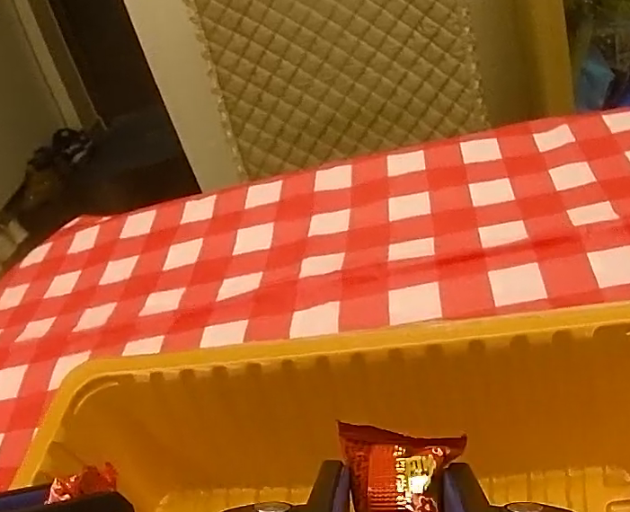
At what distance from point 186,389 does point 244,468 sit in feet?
0.149

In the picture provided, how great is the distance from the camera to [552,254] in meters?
0.353

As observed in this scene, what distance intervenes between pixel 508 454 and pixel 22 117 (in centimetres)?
295.8

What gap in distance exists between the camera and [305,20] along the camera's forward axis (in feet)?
3.300

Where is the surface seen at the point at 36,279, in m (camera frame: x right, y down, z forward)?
(-0.233, 0.016, 0.528)

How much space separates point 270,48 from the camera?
1032mm

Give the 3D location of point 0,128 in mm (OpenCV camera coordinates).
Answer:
(-1339, -554, 2596)

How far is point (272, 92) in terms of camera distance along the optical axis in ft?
3.504

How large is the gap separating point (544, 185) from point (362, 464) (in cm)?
32.8

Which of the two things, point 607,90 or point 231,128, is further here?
point 231,128

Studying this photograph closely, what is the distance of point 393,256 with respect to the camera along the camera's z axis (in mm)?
399

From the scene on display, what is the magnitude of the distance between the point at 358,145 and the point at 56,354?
0.762 meters

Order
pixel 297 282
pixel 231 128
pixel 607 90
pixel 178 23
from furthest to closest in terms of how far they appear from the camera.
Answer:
pixel 178 23
pixel 231 128
pixel 607 90
pixel 297 282

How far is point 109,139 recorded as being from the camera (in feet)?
10.046

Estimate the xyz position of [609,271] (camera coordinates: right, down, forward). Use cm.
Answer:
(15.4, 0.6, 32.8)

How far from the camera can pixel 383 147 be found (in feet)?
3.634

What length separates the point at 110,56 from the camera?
301.5 centimetres

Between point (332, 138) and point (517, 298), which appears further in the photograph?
point (332, 138)

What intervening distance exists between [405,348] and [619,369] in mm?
80

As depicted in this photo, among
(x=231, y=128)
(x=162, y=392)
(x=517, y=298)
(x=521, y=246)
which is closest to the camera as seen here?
(x=162, y=392)

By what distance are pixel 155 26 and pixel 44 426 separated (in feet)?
3.789

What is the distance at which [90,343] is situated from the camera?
1.396ft

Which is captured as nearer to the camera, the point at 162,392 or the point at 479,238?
the point at 162,392
